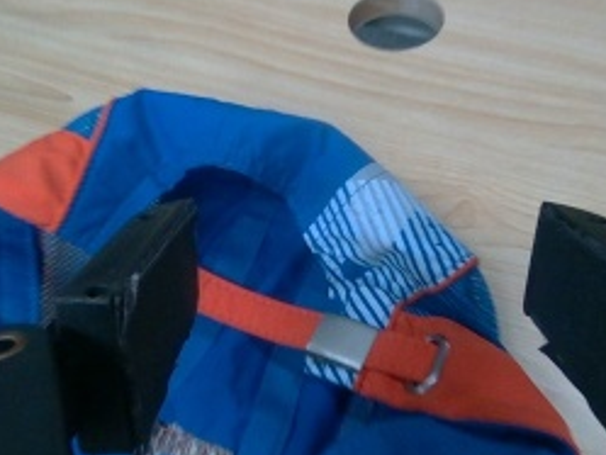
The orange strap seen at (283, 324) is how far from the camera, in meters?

Roughly 0.180m

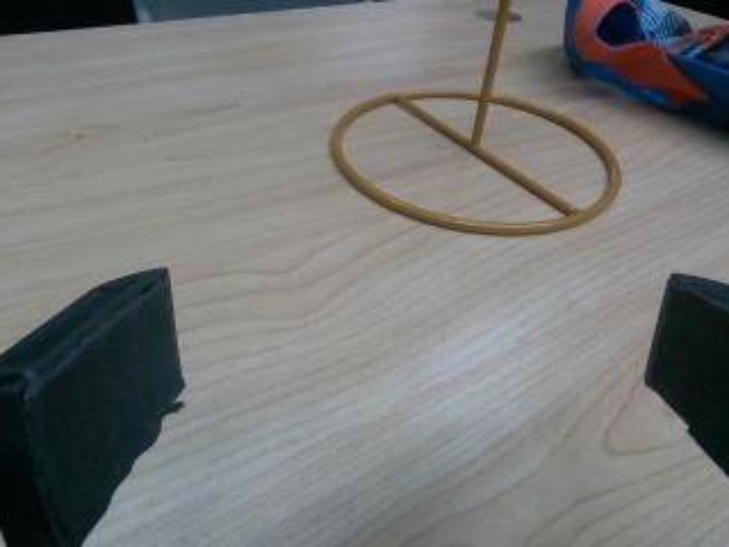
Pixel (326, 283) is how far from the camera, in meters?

Roughly 0.195m

